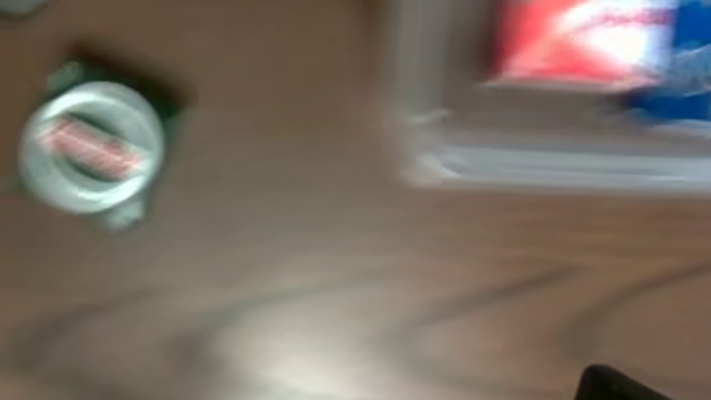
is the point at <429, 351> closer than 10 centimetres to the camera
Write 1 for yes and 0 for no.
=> 0
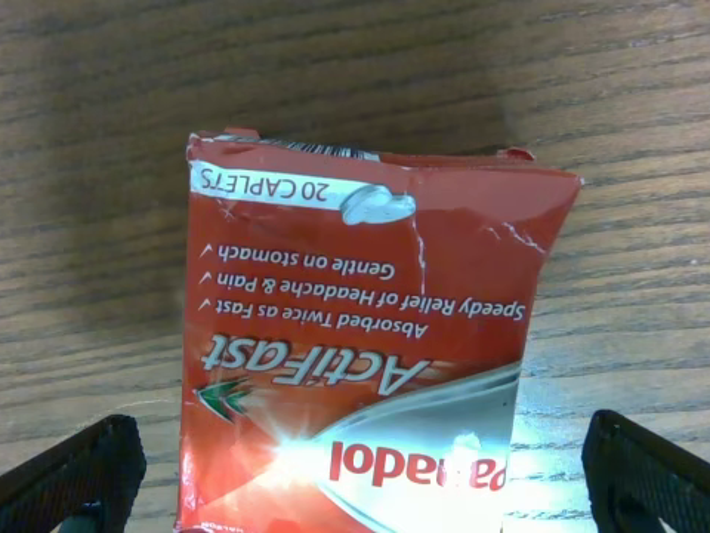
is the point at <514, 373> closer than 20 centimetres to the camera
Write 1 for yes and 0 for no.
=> 1
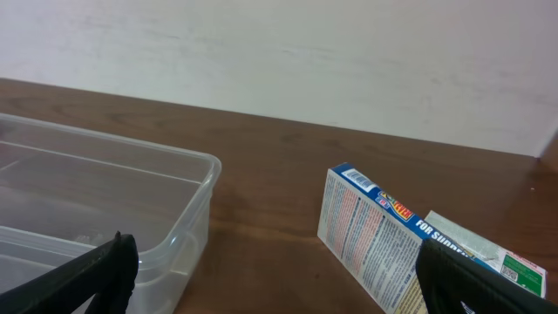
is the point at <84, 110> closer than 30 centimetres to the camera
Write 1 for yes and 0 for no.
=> 0
